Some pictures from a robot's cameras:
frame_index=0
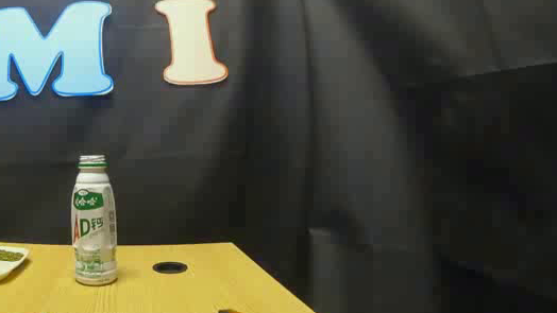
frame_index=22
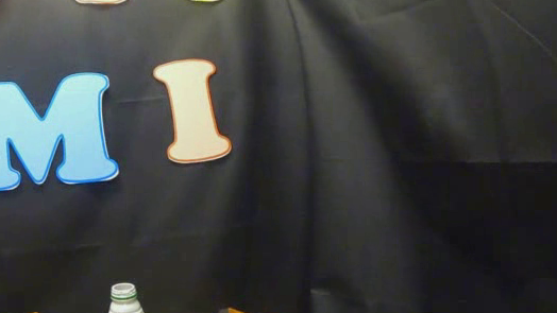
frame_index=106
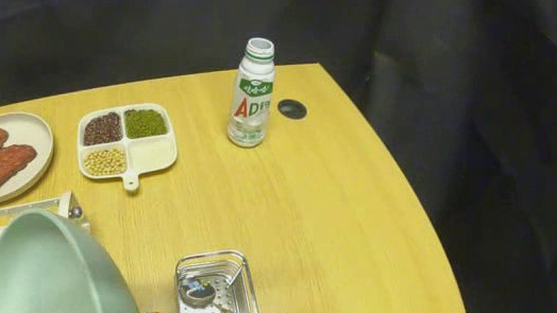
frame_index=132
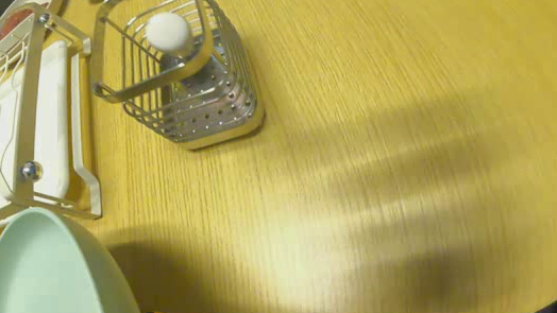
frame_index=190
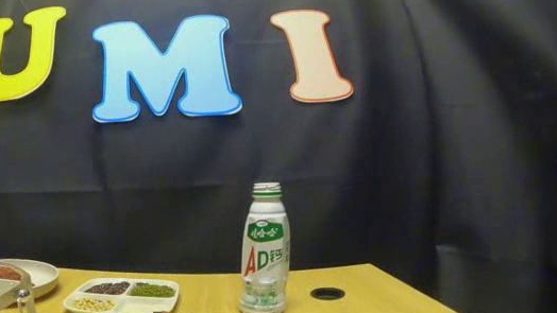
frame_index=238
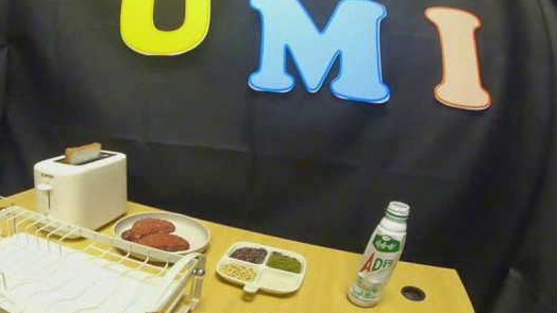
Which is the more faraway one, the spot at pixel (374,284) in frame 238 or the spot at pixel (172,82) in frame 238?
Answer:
Looks like the spot at pixel (172,82) in frame 238.
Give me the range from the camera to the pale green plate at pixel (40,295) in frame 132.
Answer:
6.5 inches, roughly.
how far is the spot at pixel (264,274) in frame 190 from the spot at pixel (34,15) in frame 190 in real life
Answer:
Around 35.9 inches.
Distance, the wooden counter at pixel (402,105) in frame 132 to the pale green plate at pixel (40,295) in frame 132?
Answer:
They're about 10.7 inches apart.
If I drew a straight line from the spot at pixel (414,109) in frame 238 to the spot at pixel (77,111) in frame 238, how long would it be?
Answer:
Around 36.8 inches.
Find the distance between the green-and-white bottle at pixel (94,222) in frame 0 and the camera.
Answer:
14.9 inches, roughly.
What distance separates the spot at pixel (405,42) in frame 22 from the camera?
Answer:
Somewhere near 29.0 inches.
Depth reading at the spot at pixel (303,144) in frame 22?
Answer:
The camera is 36.0 inches from the spot at pixel (303,144) in frame 22.
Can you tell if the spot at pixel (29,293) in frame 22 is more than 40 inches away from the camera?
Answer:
No.
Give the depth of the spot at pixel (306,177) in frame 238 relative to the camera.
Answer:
Roughly 34.3 inches from the viewpoint.
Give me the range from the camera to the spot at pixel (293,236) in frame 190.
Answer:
30.3 inches, roughly.
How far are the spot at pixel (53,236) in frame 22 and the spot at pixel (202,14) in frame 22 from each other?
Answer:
Approximately 30.8 inches.
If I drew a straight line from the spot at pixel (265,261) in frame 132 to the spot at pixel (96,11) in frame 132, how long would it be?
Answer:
I get 16.2 inches.
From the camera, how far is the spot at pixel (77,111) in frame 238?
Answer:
Looks like 35.2 inches.
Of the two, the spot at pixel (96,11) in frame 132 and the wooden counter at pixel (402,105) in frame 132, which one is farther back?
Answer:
My answer is the spot at pixel (96,11) in frame 132.
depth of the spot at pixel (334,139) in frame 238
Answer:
Somewhere near 33.6 inches.
